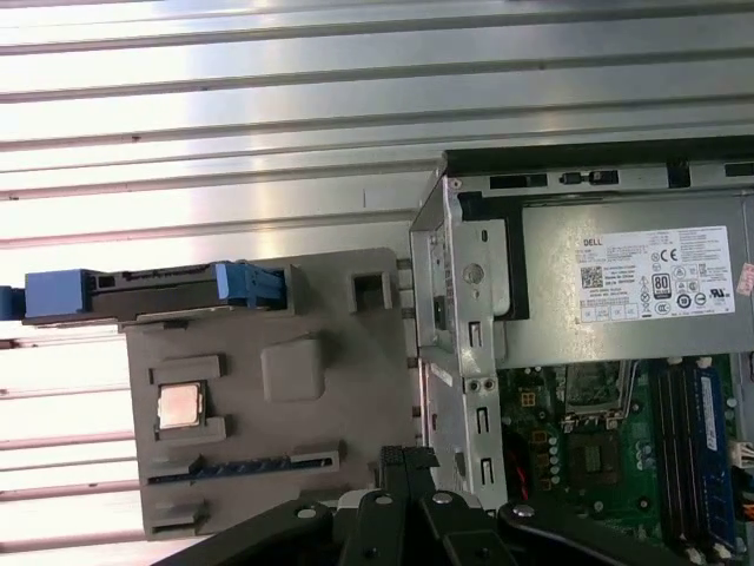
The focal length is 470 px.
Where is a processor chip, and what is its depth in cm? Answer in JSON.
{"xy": [179, 403], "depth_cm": 35.5}
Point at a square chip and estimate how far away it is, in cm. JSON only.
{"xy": [593, 453], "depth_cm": 35.8}
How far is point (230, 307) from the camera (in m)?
0.233
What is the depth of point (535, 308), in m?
0.221
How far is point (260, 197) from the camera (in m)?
0.381
